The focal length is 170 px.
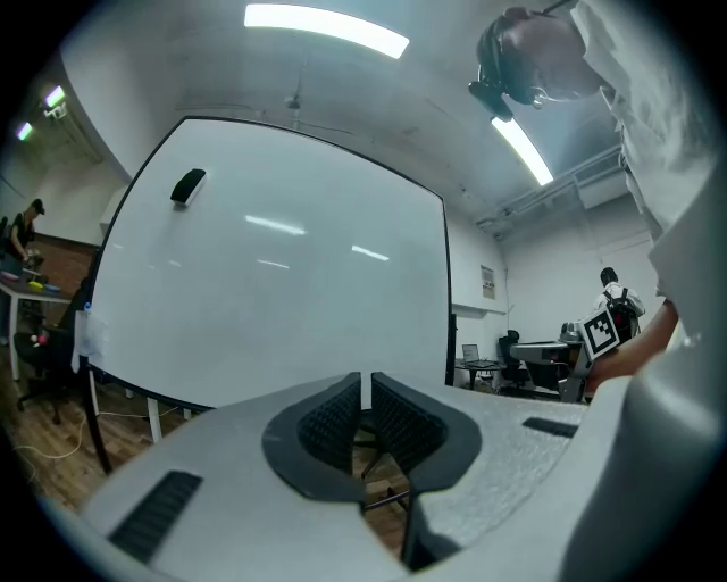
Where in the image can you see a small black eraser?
[187,184]

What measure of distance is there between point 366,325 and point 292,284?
0.802 ft

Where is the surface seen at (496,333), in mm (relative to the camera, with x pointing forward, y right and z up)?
(2787, 2528, -854)

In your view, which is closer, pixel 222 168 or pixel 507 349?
pixel 222 168

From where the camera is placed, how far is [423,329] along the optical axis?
59.7 centimetres

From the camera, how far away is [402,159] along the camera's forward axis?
1.999m

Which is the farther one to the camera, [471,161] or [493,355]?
[493,355]

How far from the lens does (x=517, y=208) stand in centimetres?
225.6

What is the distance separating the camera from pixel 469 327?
2531 mm

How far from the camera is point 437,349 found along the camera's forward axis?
2.007ft

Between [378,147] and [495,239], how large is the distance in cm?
319.6

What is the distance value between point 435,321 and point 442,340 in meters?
0.085

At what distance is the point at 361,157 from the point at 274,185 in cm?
38.3

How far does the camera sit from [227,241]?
1.288 feet

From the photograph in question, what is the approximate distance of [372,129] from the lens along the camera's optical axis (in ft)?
5.734

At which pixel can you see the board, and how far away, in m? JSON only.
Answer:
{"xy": [274, 266], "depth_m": 0.434}

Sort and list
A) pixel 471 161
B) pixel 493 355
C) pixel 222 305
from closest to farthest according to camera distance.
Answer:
pixel 222 305, pixel 471 161, pixel 493 355

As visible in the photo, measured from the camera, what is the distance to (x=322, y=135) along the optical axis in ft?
5.366

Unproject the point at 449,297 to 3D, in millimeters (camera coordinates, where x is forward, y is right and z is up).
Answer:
(681, 352, -33)
